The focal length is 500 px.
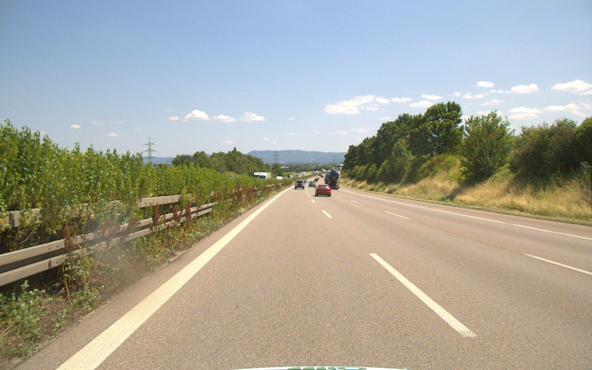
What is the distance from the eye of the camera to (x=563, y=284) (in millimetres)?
7958

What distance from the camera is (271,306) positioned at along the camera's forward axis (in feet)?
20.3

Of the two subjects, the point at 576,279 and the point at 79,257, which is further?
the point at 576,279

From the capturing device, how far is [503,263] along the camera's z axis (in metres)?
9.98

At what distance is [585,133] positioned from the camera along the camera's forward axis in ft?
107

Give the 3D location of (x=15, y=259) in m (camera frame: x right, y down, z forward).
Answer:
(-3.00, 0.78, 5.24)

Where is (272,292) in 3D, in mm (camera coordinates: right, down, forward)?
(-404, 1480, 7017)

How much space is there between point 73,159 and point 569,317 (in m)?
6.87

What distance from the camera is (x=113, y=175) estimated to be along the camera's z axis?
8.84 m

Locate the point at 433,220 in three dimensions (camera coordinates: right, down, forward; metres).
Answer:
(5.87, 1.62, 21.98)

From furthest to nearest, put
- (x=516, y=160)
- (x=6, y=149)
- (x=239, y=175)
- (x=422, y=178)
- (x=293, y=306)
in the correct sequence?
(x=422, y=178)
(x=516, y=160)
(x=239, y=175)
(x=293, y=306)
(x=6, y=149)

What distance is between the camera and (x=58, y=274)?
24.0 ft

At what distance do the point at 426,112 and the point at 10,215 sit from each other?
78445 mm

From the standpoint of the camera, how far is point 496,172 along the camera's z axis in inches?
1772

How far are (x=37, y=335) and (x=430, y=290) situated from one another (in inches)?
203

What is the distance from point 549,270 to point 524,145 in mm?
32927

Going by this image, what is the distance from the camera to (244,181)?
33850 millimetres

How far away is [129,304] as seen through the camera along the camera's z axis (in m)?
6.21

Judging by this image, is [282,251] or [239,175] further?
[239,175]

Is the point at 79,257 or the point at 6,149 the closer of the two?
the point at 6,149

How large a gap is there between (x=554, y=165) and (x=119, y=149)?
33926 millimetres

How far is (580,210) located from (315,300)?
24.6 m

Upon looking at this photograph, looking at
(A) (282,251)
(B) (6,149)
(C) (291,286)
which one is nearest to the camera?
(B) (6,149)
